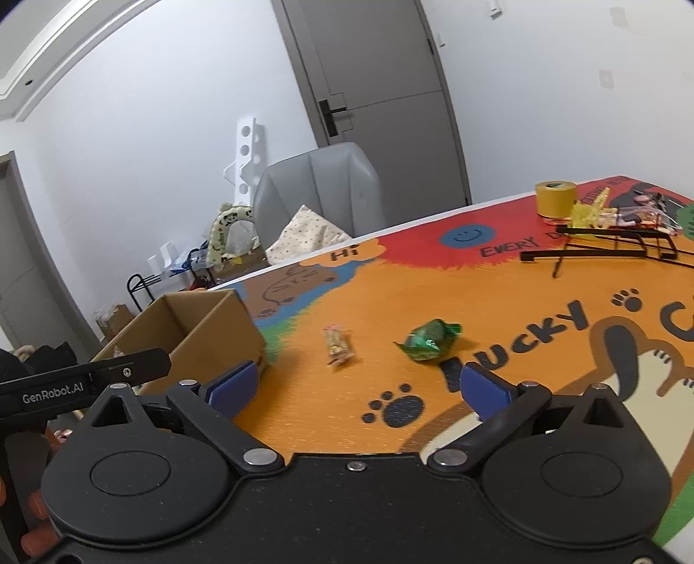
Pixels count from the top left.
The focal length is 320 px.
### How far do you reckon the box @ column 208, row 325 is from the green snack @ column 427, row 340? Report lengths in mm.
approx. 201 millimetres

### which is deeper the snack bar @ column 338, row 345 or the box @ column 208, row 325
the snack bar

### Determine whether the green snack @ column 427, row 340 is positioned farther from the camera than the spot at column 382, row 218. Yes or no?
no

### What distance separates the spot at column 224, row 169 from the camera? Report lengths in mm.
approx. 1753 millimetres

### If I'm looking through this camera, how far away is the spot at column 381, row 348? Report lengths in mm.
approx. 339 millimetres

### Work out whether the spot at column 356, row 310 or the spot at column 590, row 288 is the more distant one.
the spot at column 356, row 310

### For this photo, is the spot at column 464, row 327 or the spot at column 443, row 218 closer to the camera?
the spot at column 464, row 327

